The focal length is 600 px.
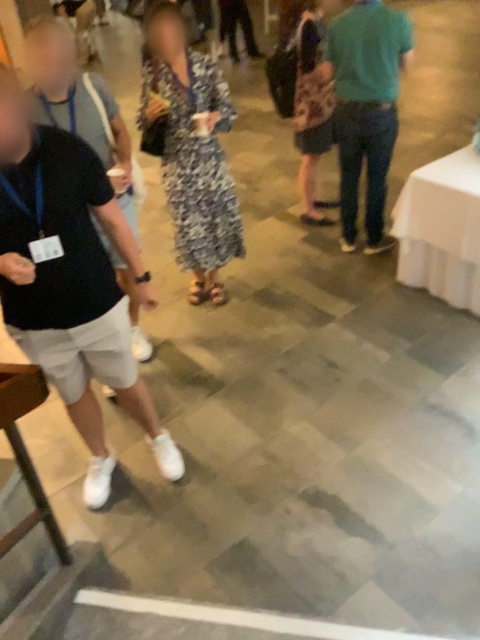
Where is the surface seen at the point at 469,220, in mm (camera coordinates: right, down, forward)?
(1250, -539, 3273)

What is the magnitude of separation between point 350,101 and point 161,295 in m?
1.69

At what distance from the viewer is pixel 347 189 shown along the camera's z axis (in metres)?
3.94

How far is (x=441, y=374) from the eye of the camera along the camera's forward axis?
303cm

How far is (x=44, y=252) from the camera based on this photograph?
1.94m

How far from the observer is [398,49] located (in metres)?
3.40

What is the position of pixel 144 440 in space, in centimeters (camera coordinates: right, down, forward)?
(-45, 56, 283)

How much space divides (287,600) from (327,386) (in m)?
1.13

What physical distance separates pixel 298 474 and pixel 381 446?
0.40 m

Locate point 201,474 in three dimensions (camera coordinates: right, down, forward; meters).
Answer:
(-0.17, 0.69, 2.71)

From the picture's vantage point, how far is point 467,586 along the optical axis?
217 cm

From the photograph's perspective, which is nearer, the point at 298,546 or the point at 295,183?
the point at 298,546

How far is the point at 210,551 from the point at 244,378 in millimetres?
1019

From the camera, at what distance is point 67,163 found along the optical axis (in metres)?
1.89

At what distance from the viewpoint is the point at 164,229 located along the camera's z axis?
4883mm

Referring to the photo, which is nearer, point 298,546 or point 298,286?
point 298,546

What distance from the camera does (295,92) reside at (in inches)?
153

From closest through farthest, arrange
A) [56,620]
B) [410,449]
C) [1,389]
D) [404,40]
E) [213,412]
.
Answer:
[1,389] → [56,620] → [410,449] → [213,412] → [404,40]

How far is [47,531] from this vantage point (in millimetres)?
2280

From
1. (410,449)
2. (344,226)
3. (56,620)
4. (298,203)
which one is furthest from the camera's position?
(298,203)

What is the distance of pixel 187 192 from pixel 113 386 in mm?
1443

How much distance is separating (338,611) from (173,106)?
253 centimetres

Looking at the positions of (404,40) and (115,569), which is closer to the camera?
(115,569)
